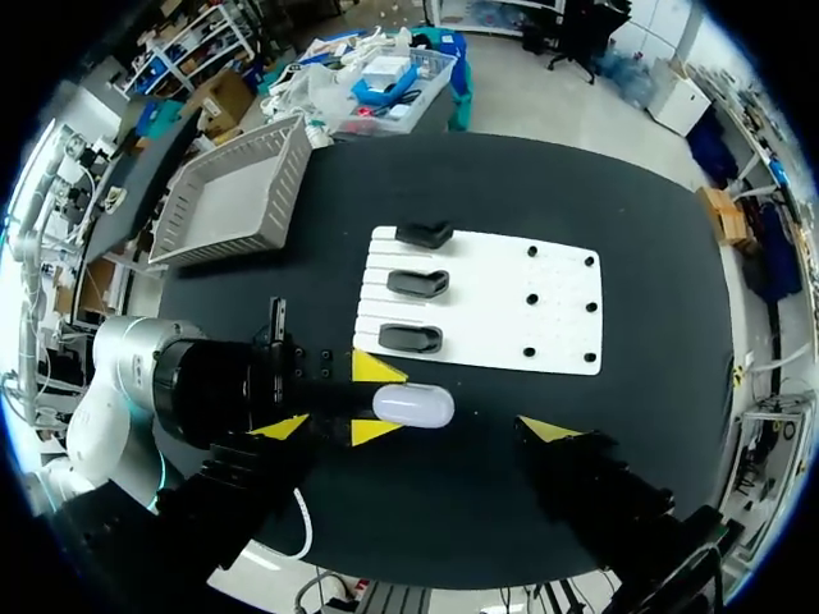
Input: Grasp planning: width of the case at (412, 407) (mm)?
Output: 26
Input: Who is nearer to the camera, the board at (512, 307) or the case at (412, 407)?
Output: case
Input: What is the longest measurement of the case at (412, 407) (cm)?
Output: 4.9
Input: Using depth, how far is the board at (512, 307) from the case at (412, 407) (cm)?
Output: 19.6
